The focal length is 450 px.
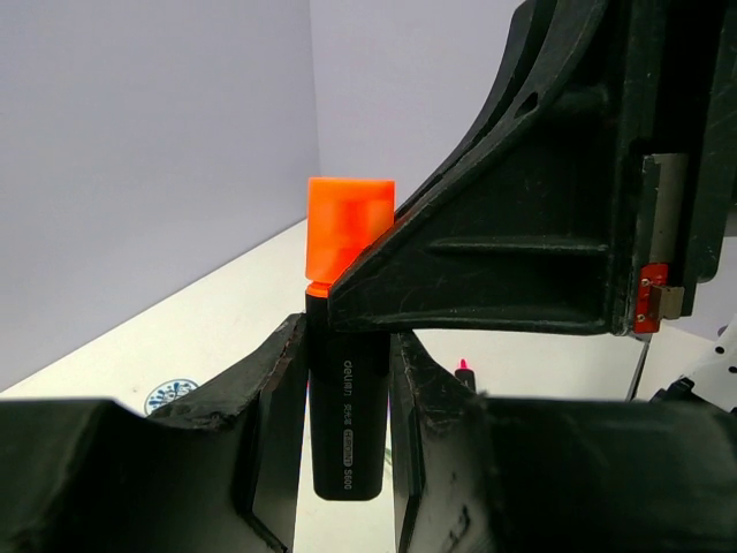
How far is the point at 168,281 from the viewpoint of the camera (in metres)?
0.783

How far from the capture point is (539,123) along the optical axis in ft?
0.392

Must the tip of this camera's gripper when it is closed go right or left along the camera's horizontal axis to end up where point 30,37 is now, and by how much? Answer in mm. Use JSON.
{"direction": "left", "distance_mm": 377}

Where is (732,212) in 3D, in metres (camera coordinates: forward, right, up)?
(0.132, 0.108, 0.020)

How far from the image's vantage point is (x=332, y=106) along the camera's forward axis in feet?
2.955

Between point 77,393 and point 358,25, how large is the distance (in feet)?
2.402

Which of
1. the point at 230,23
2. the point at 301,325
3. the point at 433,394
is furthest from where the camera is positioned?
the point at 230,23

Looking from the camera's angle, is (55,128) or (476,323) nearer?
(476,323)

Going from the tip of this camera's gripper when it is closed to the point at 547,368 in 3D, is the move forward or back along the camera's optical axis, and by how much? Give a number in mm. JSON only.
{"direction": "forward", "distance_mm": 505}

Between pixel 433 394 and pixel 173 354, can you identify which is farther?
pixel 173 354

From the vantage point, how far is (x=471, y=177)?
0.125m

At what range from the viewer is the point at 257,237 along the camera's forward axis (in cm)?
92.3

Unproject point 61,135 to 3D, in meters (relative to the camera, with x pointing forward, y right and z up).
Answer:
(0.568, -0.390, 0.184)

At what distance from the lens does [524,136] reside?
122 millimetres

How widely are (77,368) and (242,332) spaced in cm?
23.8

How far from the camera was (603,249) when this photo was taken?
0.401 ft

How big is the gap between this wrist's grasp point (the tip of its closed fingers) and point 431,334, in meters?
0.577

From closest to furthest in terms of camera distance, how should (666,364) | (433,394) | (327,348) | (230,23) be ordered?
(433,394), (327,348), (666,364), (230,23)

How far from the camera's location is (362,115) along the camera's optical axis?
2.851ft

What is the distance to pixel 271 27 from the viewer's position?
0.764m

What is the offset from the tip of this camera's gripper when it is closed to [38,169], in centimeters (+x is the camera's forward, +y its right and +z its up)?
(41.2, -40.8, 15.5)

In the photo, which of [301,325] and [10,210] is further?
[10,210]

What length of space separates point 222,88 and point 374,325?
717 mm

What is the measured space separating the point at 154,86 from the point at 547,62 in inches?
26.27

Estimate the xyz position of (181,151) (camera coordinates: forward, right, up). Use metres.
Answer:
(0.713, -0.297, 0.205)

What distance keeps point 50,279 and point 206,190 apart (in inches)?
10.78

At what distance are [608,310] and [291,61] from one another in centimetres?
84.0
